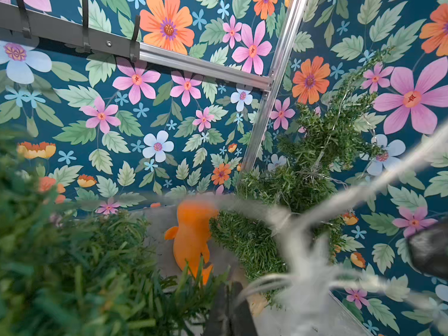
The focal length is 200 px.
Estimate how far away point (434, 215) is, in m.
0.406
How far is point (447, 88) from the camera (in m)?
0.369
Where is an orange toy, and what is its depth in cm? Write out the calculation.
Location: (190, 235)
Edges: (166, 232), (208, 240)
Size in the image = sqrt((208 - 166)^2 + (240 - 232)^2) = 43 px
Physical size: about 10.4 cm
Depth = focal length * physical size / size in the image = 200 * 10.4 / 43 = 48.4 cm
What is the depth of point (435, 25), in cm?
37.1
